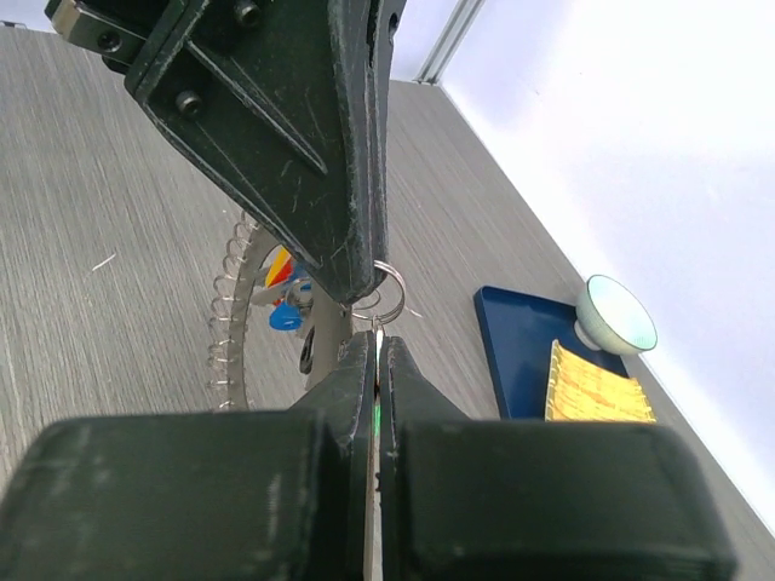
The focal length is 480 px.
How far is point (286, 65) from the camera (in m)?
0.127
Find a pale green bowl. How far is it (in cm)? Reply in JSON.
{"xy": [614, 323], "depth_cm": 60.7}
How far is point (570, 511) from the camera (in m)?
0.031
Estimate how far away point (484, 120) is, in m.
0.841
